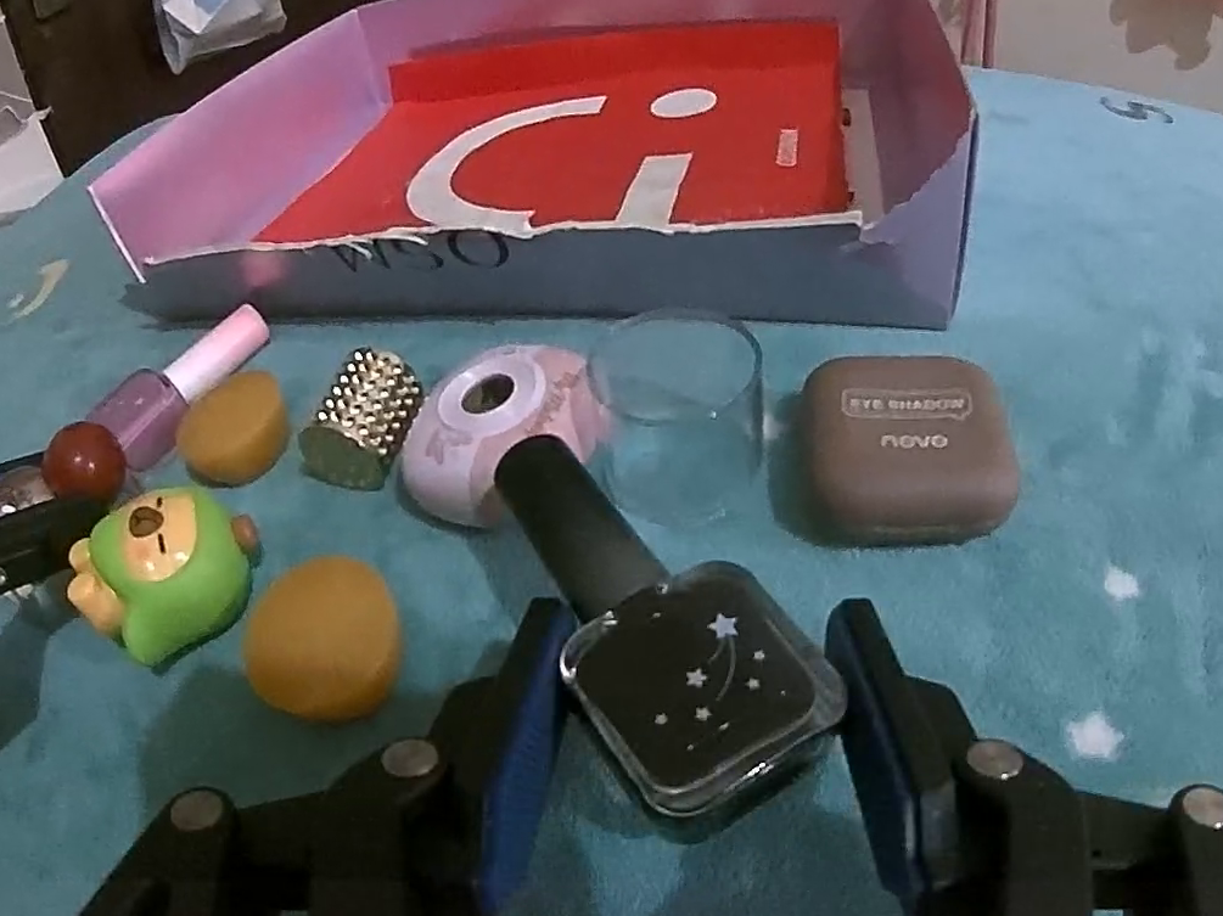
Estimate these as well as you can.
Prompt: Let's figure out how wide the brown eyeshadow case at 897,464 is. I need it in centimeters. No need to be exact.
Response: 5 cm

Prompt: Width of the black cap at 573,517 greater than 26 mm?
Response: No

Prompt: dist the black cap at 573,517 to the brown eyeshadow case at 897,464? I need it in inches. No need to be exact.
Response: 3 in

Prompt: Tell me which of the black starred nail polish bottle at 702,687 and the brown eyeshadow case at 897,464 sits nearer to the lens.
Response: The black starred nail polish bottle

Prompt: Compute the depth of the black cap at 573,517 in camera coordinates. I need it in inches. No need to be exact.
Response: 5 in

